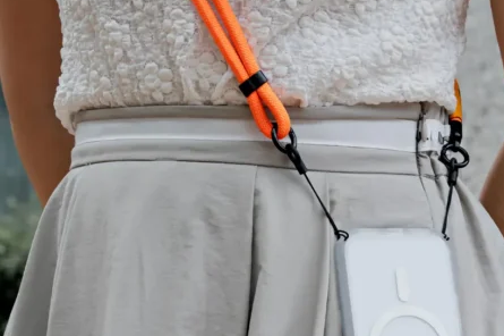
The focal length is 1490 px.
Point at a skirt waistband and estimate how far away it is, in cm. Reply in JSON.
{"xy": [248, 145], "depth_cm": 91.6}
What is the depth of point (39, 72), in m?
1.107
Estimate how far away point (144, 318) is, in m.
0.895
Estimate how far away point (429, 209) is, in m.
0.945
